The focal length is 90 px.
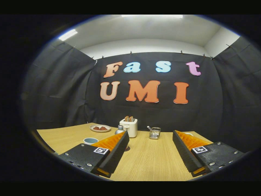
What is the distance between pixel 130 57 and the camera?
1.131 m

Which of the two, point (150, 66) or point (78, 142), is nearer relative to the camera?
point (78, 142)

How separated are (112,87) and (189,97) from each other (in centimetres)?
92.3

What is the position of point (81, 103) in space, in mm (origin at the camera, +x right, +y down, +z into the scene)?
(-691, 82, 1103)

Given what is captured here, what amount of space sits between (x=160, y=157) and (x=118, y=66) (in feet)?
3.986

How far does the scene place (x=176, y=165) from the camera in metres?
0.239

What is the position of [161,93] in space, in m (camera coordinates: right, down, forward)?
(0.337, -0.066, 0.929)

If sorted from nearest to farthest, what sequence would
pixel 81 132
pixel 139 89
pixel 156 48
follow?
pixel 81 132 → pixel 139 89 → pixel 156 48

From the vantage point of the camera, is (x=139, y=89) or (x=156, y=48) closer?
(x=139, y=89)

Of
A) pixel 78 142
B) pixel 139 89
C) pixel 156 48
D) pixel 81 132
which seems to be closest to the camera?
pixel 78 142

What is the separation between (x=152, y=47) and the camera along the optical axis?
1561 millimetres

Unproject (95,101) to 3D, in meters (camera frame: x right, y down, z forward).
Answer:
(-0.480, 0.048, 1.158)

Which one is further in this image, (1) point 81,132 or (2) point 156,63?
(2) point 156,63

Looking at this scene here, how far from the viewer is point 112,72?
115.7 centimetres

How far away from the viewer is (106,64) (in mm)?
1217

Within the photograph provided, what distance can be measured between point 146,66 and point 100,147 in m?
1.099

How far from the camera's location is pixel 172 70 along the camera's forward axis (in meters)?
0.932

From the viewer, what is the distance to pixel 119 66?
1.141 m

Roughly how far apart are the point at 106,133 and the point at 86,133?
20.2cm

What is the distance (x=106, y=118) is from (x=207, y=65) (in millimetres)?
1582

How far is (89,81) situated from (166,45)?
172.9 centimetres

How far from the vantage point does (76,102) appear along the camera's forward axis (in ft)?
3.451

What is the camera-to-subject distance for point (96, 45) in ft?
6.375
